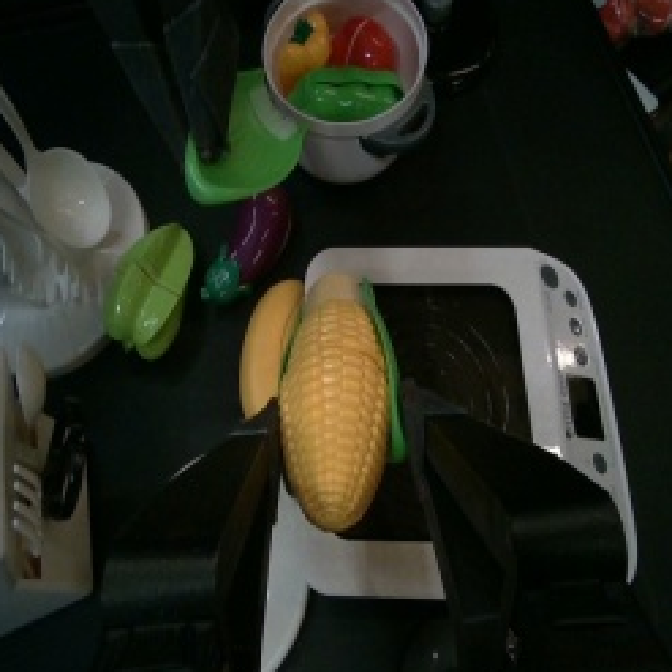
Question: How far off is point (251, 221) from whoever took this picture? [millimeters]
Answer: 289 mm.

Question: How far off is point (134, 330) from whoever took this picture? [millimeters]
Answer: 259 mm.

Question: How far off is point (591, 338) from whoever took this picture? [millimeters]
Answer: 265 mm.

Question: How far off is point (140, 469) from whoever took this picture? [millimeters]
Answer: 265 mm.

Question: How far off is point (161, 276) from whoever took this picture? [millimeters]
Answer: 271 mm.

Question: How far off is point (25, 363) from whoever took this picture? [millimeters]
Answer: 178 mm.

